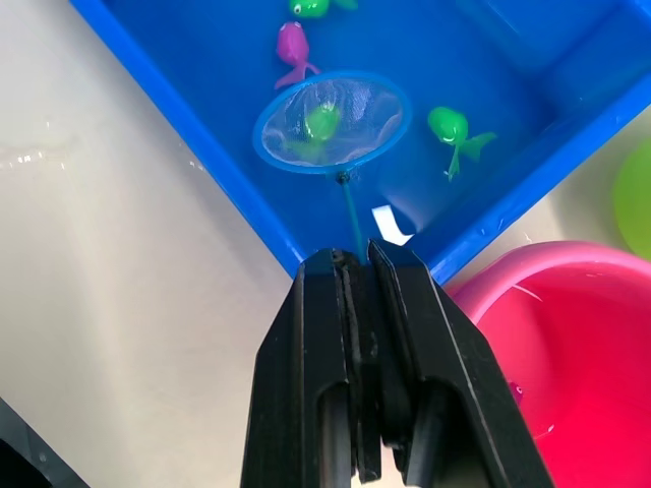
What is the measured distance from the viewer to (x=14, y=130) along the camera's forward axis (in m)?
0.24

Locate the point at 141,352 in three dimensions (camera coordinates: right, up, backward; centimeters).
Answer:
(-10.3, -6.3, -22.3)

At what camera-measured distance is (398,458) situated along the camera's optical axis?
0.07m

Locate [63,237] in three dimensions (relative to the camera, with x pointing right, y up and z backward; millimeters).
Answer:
(-154, 2, -232)

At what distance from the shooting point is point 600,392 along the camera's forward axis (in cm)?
19.7

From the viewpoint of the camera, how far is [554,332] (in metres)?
0.21

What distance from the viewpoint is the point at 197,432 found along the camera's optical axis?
0.22 metres

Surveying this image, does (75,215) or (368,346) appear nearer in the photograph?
(368,346)

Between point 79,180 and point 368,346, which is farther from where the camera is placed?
point 79,180

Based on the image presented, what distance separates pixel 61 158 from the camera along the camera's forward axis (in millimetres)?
240

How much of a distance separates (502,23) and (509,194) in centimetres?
13.1

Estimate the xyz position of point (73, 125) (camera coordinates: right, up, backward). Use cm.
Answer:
(-15.5, 7.1, -24.3)

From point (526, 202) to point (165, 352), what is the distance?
0.650 feet

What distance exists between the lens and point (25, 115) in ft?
0.80

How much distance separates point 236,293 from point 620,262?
183 mm

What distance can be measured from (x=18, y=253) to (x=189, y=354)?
117 millimetres

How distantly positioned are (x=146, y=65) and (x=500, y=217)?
0.16m

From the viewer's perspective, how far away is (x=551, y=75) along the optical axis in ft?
0.73

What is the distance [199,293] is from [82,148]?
4.54 inches

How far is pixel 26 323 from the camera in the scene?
22.0 cm

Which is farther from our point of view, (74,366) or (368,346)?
(74,366)
